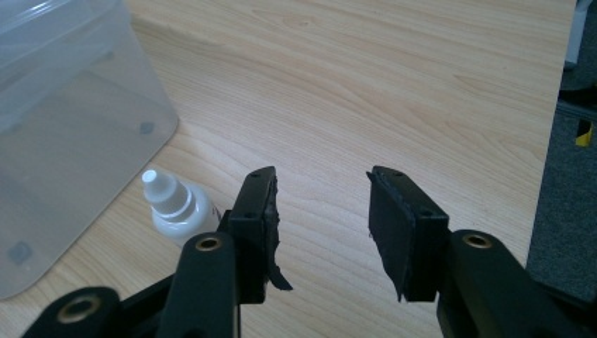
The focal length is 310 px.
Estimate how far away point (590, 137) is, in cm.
102.5
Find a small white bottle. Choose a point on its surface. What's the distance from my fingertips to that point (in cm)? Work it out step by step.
Where the fingertips would meet: pixel (322, 186), depth ≈ 11.2 cm
Small white bottle: pixel (185, 214), depth ≈ 14.9 cm
Forward = object depth − fingertip depth = 14.9 − 11.2 = 3.7 cm
Right of the fingertips ≈ -6.4 cm
Down from the fingertips ≈ 1.6 cm
Distance = √(forward² + right² + down²) = √(3.7² + (-6.4)² + 1.6²) = 7.6 cm
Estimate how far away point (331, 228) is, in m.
0.202
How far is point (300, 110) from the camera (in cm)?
25.6
